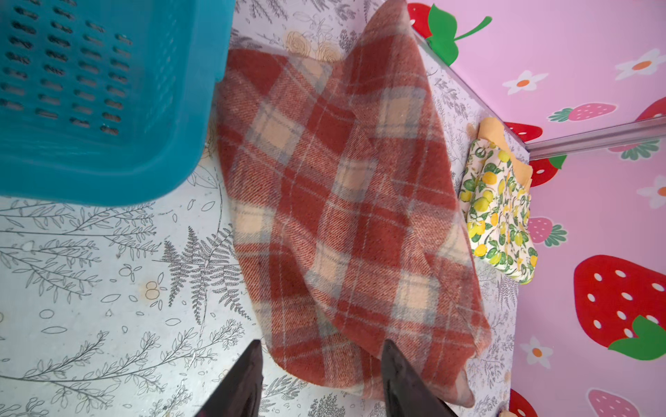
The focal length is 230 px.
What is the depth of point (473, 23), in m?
0.349
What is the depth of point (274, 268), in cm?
22.4
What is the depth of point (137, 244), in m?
0.178
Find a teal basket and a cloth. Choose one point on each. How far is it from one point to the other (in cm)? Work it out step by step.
Teal basket: at (112, 70), depth ≈ 16.8 cm
Cloth: at (352, 244), depth ≈ 23.6 cm
Gap in the image plane ≈ 22.0 cm
Depth gap = 23.6 − 16.8 = 6.8 cm
Straight-line distance = √(gap in the image plane² + depth gap²) = √(22.0² + 6.8²) = 23.0 cm
